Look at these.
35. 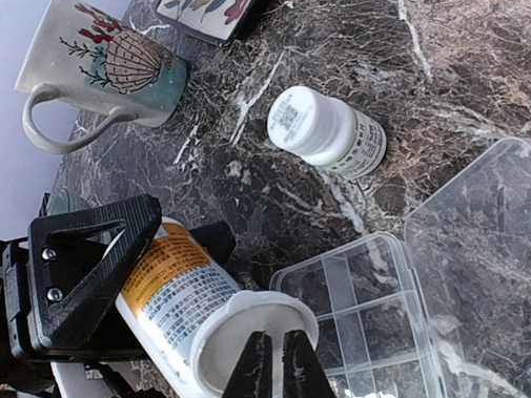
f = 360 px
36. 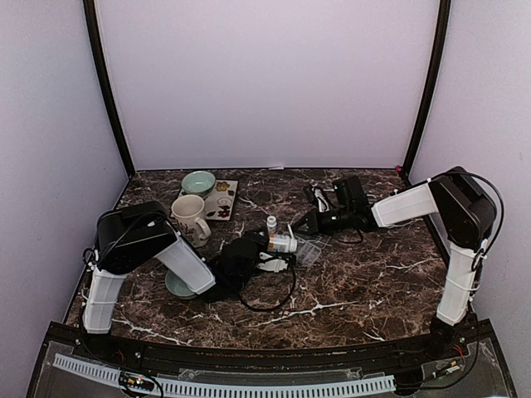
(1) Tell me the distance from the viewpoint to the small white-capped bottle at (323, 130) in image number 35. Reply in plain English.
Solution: It's about 13 centimetres away.
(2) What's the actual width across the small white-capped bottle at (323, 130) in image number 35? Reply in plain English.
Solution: Best guess: 3 centimetres.
